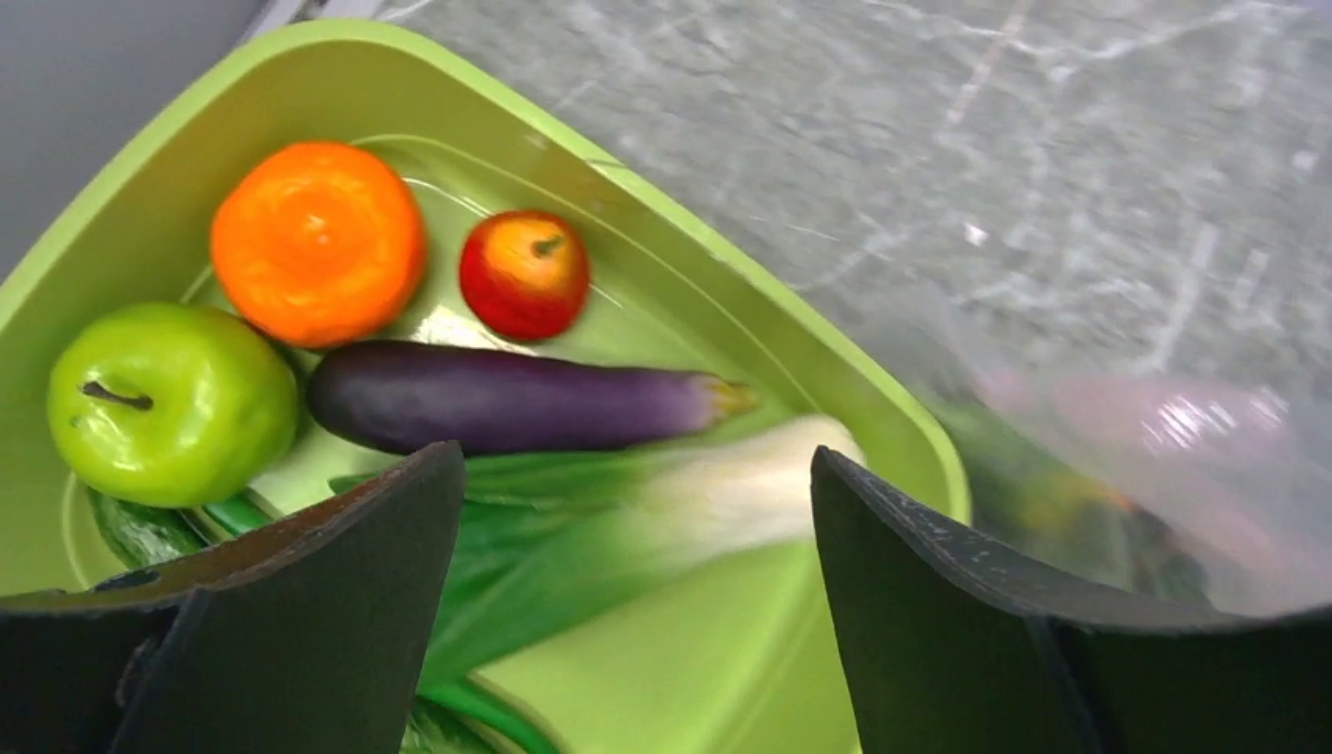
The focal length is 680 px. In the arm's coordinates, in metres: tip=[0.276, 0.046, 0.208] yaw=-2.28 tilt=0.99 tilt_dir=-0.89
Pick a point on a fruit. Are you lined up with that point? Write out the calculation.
Fruit: pixel (525, 267)
Going straight down, the gripper lands at: (564, 446)
Error right in the picture ~ -0.019 m
Error up in the picture ~ 0.070 m
Picture right, in the arm's axes = (cos(yaw), sin(yaw)) = (cos(-2.28), sin(-2.28)) = (-0.651, -0.759)
Picture up, in the arm's axes = (-sin(yaw), cos(yaw)) = (0.759, -0.651)
Move = error right * picture right + error up * picture up = -0.019 * (-0.651, -0.759) + 0.070 * (0.759, -0.651) = (0.065, -0.031) m
Goal = tip + move = (0.276, 0.046) + (0.065, -0.031) = (0.341, 0.015) m
Distance to move = sqrt(0.065**2 + (-0.031)**2) = 0.072 m
Lined up (within 0.02 m)? 0.072 >= 0.02, so no
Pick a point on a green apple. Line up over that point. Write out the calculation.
Green apple: pixel (173, 407)
Going straight down, the gripper lands at: (564, 446)
Error right in the picture ~ -0.139 m
Error up in the picture ~ 0.013 m
Picture right, in the arm's axes = (cos(yaw), sin(yaw)) = (cos(-2.28), sin(-2.28)) = (-0.651, -0.759)
Picture up, in the arm's axes = (-sin(yaw), cos(yaw)) = (0.759, -0.651)
Move = error right * picture right + error up * picture up = -0.139 * (-0.651, -0.759) + 0.013 * (0.759, -0.651) = (0.100, 0.097) m
Goal = tip + move = (0.276, 0.046) + (0.100, 0.097) = (0.376, 0.143) m
Distance to move = sqrt(0.100**2 + 0.097**2) = 0.139 m
Already lined up (within 0.02 m)? 0.139 >= 0.02, so no
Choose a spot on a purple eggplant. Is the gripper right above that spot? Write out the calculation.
Purple eggplant: pixel (399, 393)
Going straight down, the gripper lands at: (564, 446)
Error right in the picture ~ -0.067 m
Error up in the picture ~ 0.021 m
Picture right, in the arm's axes = (cos(yaw), sin(yaw)) = (cos(-2.28), sin(-2.28)) = (-0.651, -0.759)
Picture up, in the arm's axes = (-sin(yaw), cos(yaw)) = (0.759, -0.651)
Move = error right * picture right + error up * picture up = -0.067 * (-0.651, -0.759) + 0.021 * (0.759, -0.651) = (0.060, 0.037) m
Goal = tip + move = (0.276, 0.046) + (0.060, 0.037) = (0.336, 0.083) m
Distance to move = sqrt(0.060**2 + 0.037**2) = 0.070 m
Lined up (within 0.02 m)? 0.070 >= 0.02, so no
